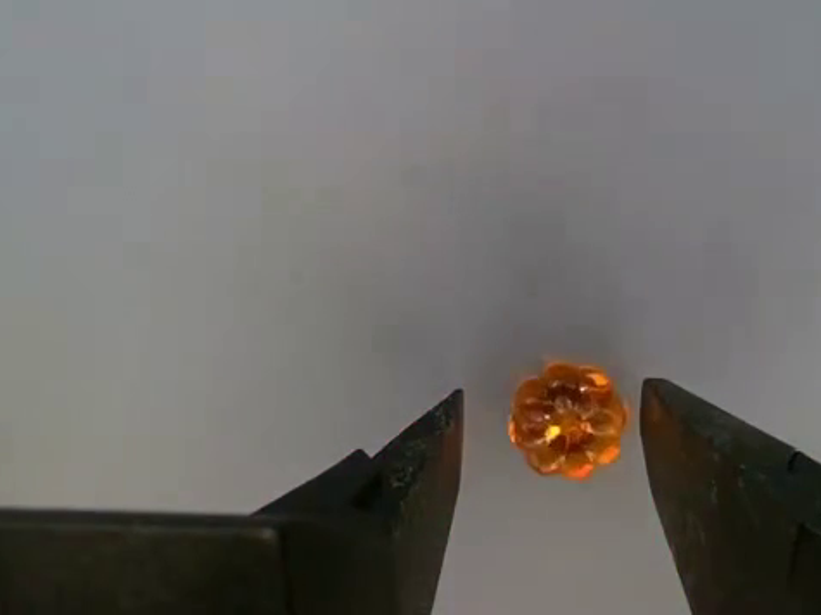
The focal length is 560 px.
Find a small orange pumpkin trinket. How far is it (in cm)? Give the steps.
Position in the image: (567, 418)
Edges: (509, 421), (626, 421)
Size in pixels = 626 - 509 = 117 px
Real size ≈ 2.3 cm
Distance from the camera = focal length × real size / size in pixels = 560 × 2.3 / 117 = 11.0 cm
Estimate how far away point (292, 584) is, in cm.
3.9
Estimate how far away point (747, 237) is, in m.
0.113
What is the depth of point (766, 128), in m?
0.110
